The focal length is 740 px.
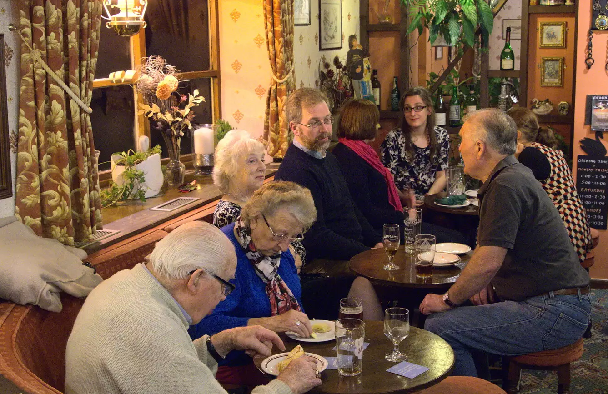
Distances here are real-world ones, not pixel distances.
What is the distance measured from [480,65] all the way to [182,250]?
18.9ft

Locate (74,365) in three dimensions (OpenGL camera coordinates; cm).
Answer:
(-59, -43, -192)

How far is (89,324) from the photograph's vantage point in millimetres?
1922

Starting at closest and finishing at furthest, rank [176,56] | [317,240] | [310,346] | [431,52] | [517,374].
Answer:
[310,346], [517,374], [317,240], [176,56], [431,52]

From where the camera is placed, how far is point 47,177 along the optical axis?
2948 millimetres

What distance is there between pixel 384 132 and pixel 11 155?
15.6 feet

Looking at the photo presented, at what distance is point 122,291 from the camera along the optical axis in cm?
197

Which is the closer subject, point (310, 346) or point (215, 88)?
point (310, 346)

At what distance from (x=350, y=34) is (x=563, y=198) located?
11.8 feet

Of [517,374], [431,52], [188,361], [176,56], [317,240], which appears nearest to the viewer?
[188,361]

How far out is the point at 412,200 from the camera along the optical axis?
532 cm

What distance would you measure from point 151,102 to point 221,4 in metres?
1.18

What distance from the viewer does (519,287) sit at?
3156mm

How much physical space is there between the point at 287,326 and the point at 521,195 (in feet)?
3.77

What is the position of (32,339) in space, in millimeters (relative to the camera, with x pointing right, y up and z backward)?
(-854, -450, -2371)

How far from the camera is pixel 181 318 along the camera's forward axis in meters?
2.06

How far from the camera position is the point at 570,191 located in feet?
13.7

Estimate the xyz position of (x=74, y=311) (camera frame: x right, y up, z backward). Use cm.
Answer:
(-82, -41, -269)

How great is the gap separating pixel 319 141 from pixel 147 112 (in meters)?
1.12

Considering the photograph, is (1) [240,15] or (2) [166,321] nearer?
(2) [166,321]

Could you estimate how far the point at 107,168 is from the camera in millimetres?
4477

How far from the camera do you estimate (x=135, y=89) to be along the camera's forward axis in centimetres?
464

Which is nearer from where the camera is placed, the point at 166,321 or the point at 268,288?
the point at 166,321
